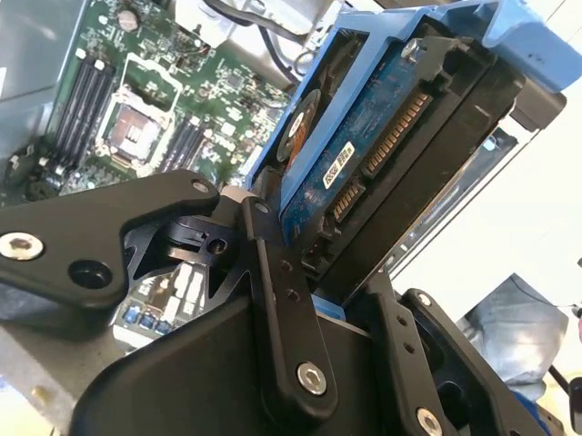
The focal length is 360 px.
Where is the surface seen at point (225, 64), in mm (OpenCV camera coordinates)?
(-74, -174, 411)

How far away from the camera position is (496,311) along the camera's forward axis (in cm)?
101.0

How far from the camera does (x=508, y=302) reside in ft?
3.300

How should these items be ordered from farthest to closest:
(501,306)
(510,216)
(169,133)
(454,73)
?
1. (501,306)
2. (510,216)
3. (169,133)
4. (454,73)

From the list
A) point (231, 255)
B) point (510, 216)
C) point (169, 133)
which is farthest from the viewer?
point (510, 216)

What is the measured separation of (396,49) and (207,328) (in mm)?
97

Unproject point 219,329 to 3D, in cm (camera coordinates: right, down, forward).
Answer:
(-1.4, 2.4, 7.5)

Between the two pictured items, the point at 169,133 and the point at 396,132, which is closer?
the point at 396,132

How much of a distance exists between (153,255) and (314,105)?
9.8 cm

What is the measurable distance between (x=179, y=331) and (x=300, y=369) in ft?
0.082

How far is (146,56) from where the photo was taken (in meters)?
0.406

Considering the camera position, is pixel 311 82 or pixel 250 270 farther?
pixel 311 82

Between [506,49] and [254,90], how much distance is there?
376mm

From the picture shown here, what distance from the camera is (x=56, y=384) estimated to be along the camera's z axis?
0.184 feet

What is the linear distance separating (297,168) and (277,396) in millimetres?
91

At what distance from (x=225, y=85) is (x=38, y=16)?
18.3 cm

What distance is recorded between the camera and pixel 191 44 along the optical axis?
15.78 inches

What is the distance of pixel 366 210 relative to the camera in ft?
0.336

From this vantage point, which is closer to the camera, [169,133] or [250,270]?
[250,270]

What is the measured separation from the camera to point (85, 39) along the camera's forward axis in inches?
15.71

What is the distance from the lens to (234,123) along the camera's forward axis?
1.455 feet

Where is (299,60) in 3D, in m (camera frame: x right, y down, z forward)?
(0.012, -0.179, 0.412)

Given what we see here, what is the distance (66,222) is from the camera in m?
0.073
